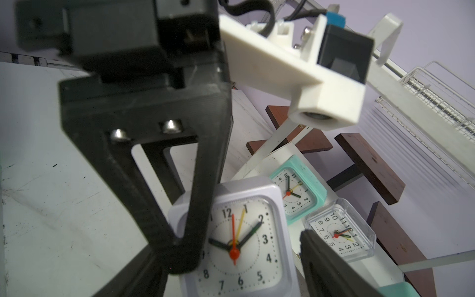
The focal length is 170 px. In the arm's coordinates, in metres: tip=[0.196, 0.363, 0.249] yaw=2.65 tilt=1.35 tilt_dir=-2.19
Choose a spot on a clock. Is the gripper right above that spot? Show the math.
Clock: at (302, 191)
Going straight down, the gripper lands at: (235, 240)
Error right in the picture ≈ 0.106 m
Error up in the picture ≈ 0.079 m
Picture right, in the arm's axes = (cos(yaw), sin(yaw)) = (cos(2.65), sin(2.65)) = (-0.882, 0.472)
Picture up, in the arm's axes = (-sin(yaw), cos(yaw)) = (-0.472, -0.882)
Move = error right × picture right + error up × picture up = 0.106 × (-0.882, 0.472) + 0.079 × (-0.472, -0.882) = (-0.131, -0.020) m
Target = tip + move = (0.196, 0.363) + (-0.131, -0.020) = (0.065, 0.343) m
Distance to move = √((-0.131)² + (-0.020)²) = 0.133 m
Lined up (within 0.02 m)? 0.133 ≥ 0.02, so no
